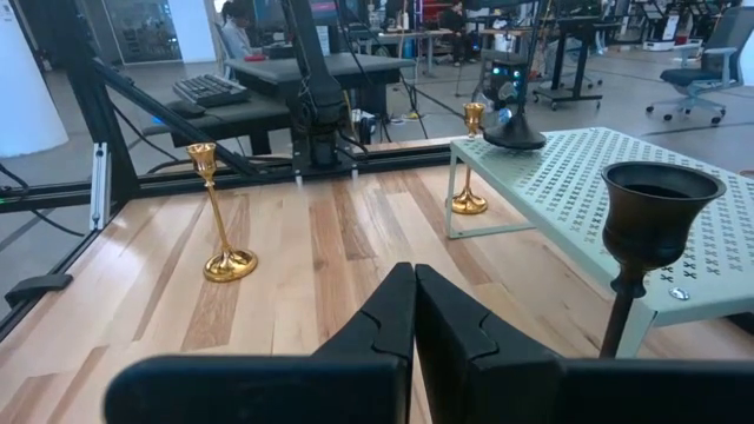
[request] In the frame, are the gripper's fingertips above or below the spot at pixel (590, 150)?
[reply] Below
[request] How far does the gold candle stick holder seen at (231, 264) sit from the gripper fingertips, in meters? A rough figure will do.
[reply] 0.42 m
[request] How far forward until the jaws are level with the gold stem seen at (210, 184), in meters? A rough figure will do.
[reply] 0.33 m
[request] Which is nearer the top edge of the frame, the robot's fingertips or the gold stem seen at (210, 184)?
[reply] The gold stem seen at (210, 184)
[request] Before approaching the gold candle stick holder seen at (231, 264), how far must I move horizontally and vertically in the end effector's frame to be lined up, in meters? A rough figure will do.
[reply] Left: 0.19 m and down: 0.17 m
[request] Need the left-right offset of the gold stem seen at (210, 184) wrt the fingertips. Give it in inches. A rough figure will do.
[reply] Left: 8 in
